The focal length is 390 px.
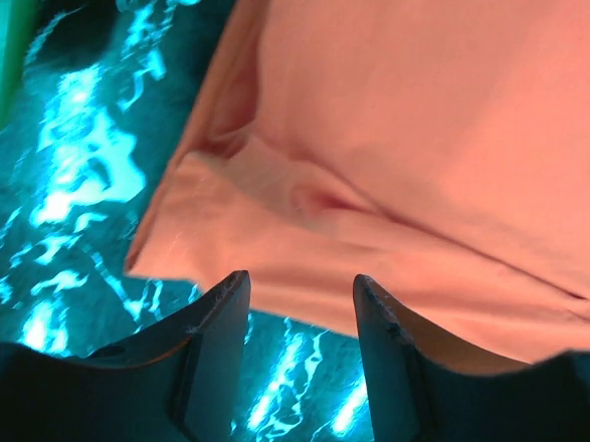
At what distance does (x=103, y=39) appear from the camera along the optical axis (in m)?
0.141

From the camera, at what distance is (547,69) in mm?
181

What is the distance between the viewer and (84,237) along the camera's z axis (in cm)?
17.5

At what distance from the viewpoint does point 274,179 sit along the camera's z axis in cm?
17.3

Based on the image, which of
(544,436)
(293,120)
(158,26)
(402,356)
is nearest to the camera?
(544,436)

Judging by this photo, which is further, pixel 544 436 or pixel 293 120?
pixel 293 120

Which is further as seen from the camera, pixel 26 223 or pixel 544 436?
pixel 26 223

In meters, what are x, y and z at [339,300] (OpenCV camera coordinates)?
(0.024, 0.044, 0.215)

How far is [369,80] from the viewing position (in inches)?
6.46

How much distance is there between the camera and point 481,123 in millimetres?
187

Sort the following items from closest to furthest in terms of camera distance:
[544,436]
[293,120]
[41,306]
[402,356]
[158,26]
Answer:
[544,436]
[402,356]
[158,26]
[293,120]
[41,306]

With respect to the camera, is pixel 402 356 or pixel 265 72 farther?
pixel 265 72

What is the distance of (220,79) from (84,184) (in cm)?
7.1

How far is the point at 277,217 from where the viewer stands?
0.603 ft

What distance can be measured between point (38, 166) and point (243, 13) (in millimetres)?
99

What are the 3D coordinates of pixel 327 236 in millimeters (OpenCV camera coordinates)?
(15, 7, 182)

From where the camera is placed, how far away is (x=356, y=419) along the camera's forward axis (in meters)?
0.296

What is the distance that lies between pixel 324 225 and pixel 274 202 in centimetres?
2.5

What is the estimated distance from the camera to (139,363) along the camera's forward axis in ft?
0.197

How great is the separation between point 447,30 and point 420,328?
0.431 feet

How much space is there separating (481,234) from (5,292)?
24.2 cm

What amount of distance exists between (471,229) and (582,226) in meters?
0.085

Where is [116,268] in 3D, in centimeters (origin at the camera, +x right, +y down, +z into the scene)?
(-8.4, 2.3, 18.6)
